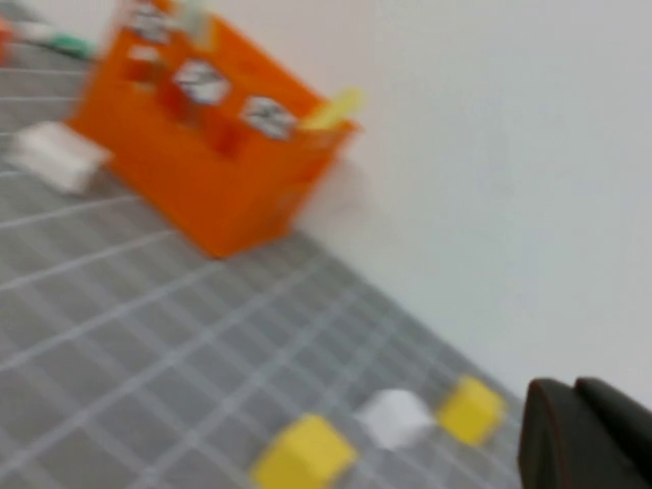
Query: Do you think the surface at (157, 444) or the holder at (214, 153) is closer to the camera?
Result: The surface at (157, 444)
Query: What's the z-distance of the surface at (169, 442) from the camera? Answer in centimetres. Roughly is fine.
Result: 31 cm
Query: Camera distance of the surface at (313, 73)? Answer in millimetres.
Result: 595 mm
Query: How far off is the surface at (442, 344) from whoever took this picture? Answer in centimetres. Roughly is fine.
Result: 56 cm
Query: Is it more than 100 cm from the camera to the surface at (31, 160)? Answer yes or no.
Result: No
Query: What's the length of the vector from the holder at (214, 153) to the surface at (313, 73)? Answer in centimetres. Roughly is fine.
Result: 17 cm
